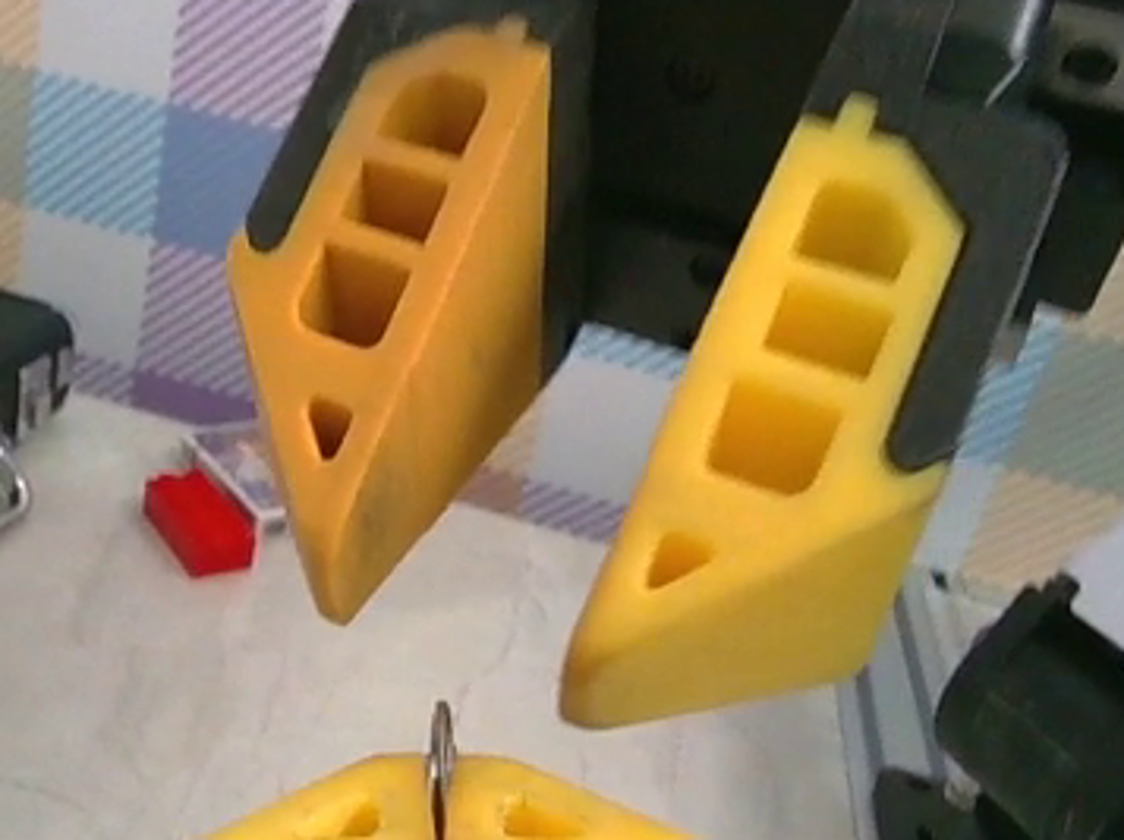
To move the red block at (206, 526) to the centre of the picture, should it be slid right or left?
right

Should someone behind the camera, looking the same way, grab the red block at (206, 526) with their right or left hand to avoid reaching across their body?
left

